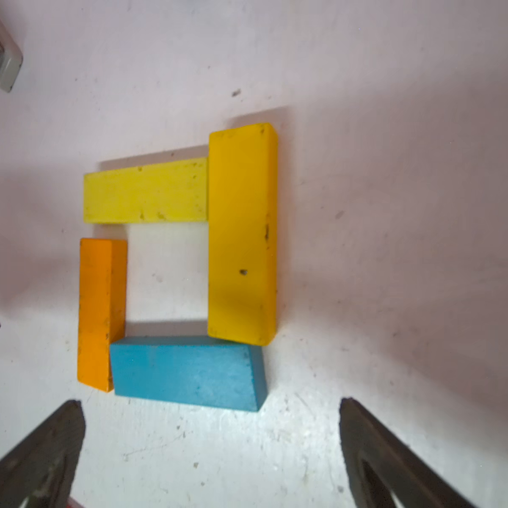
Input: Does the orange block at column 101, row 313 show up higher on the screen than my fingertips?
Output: Yes.
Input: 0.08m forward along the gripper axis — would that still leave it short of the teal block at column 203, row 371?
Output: no
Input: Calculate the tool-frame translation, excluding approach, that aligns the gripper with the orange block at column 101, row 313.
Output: To center the orange block at column 101, row 313 on the tool axis, the gripper moves 7.3cm left and 2.1cm down.
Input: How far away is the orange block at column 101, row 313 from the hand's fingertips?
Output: The fingertips are 11.0cm from the orange block at column 101, row 313.
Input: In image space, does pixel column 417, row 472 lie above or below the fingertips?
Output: Pixel column 417, row 472 appears below the fingertips in the photo.
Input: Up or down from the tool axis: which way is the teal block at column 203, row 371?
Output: To aim directly at the teal block at column 203, row 371, the end effector must shift, in its own frame, down.
